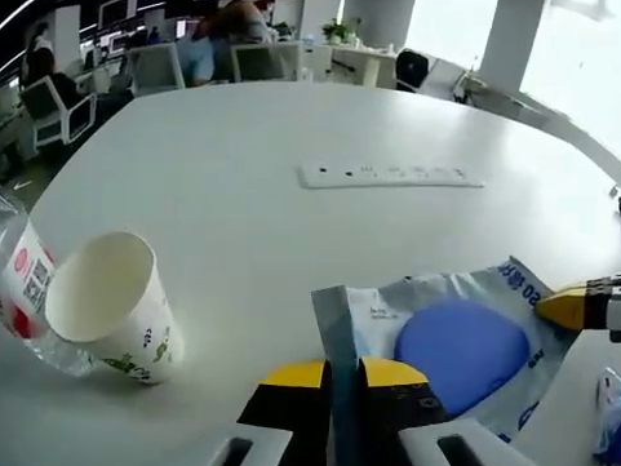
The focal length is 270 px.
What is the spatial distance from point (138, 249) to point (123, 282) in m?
0.030

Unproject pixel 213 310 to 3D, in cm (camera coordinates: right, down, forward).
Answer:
(-7.4, 5.7, 19.1)

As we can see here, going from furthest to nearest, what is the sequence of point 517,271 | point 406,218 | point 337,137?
point 337,137 → point 406,218 → point 517,271

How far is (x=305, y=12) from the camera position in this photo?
3790 millimetres

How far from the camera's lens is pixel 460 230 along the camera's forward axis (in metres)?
0.284

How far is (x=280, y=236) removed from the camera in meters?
0.254

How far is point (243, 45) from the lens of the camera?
1306mm

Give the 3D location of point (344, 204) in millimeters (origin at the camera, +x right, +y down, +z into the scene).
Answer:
(37, -31, 298)

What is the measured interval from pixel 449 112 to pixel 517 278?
2.406 feet

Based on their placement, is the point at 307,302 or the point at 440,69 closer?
the point at 307,302

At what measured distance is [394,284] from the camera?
181 mm

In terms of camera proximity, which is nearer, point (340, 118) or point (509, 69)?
point (340, 118)

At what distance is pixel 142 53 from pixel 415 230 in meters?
1.989

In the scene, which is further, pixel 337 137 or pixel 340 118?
pixel 340 118

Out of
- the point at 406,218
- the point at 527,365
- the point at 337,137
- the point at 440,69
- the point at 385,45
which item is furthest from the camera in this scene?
the point at 385,45

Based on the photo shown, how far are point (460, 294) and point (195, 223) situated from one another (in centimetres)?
24.7

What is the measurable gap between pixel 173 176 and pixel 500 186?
0.511 m

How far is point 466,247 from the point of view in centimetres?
26.3

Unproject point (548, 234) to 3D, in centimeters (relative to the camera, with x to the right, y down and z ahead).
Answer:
(36.2, -0.2, 30.2)

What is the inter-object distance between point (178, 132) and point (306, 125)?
236 mm

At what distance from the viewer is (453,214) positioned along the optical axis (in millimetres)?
305

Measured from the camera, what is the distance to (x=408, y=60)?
1870 millimetres

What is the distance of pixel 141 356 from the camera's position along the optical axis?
11.4 cm
